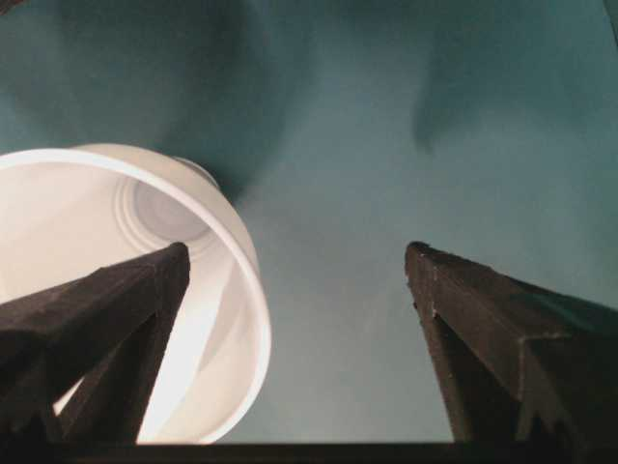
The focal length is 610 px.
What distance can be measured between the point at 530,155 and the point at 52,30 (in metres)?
0.15

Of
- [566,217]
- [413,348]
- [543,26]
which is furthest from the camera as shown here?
[413,348]

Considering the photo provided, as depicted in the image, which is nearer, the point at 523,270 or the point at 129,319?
the point at 129,319

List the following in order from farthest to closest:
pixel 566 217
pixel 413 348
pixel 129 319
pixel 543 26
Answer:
pixel 413 348
pixel 566 217
pixel 543 26
pixel 129 319

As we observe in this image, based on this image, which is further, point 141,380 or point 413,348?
point 413,348

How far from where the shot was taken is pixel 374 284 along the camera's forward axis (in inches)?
8.40

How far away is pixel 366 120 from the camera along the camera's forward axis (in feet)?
0.62

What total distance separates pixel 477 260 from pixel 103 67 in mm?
137

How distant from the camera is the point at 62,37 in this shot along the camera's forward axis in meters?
0.18

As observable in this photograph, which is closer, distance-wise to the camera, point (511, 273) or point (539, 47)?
point (539, 47)

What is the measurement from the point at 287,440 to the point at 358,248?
0.09m

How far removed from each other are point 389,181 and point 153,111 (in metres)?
0.08

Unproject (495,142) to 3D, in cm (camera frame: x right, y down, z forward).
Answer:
(5.5, -3.7, 19.1)

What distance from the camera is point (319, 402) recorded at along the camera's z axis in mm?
236

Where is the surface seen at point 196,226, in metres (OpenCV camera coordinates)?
(-0.042, -0.011, 0.205)

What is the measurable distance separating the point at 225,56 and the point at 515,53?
0.09m

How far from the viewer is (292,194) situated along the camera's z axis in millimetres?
200

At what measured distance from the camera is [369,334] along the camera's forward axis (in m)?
0.22

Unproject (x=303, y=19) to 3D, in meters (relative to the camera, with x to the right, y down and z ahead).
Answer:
(-0.005, -0.071, 0.177)

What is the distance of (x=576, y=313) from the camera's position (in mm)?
74

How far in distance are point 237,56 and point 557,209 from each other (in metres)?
0.11

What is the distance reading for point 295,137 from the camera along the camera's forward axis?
0.19 meters

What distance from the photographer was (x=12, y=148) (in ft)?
0.64
